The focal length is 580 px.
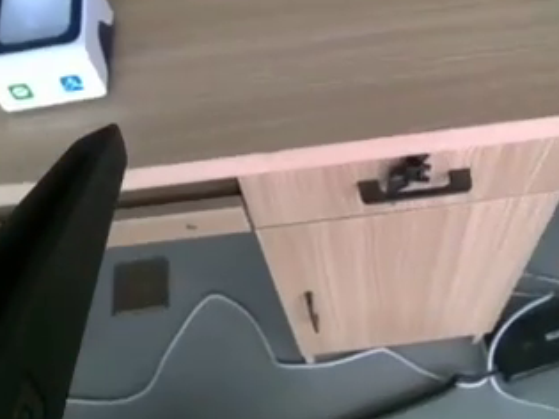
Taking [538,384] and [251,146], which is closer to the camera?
[251,146]

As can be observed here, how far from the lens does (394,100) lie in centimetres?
48.9

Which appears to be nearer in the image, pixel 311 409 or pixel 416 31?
pixel 416 31

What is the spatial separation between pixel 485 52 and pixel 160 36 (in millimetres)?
304

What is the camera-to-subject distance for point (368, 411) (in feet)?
3.548

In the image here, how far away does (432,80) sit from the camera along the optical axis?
49.4cm

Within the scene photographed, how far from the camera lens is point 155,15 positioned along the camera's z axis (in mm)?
567

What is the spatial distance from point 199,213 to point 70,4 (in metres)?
0.222

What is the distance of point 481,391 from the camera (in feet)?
3.531

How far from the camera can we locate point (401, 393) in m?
1.089

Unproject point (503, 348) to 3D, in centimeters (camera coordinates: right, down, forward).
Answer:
(42.4, 26.3, 109.5)

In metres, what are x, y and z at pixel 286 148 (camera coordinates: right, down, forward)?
(0.007, -0.051, 0.477)

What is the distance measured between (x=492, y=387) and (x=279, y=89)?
2.685 feet

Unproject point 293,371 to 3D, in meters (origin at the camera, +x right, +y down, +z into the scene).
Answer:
(0.029, 0.306, 1.119)

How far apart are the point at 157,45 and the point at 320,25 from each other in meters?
0.157

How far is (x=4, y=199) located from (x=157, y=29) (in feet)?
0.691

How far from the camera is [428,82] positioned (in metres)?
0.493

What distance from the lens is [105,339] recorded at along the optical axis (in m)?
1.142

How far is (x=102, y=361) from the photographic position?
1.126m

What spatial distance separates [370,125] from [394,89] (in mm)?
45

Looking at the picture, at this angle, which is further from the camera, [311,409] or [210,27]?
[311,409]
